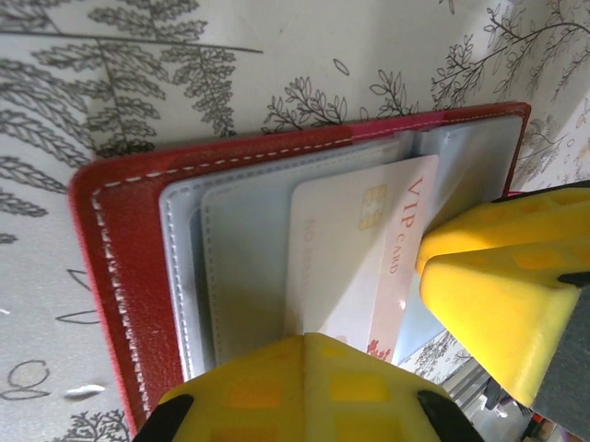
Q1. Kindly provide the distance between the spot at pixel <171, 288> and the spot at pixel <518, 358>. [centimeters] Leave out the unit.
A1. 8.2

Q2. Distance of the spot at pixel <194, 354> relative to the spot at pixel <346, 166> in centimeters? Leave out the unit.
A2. 5.5

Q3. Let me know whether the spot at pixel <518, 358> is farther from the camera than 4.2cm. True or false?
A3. True.

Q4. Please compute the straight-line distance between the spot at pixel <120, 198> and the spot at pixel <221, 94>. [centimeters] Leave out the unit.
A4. 2.6

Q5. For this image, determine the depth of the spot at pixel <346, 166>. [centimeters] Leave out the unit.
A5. 8.5

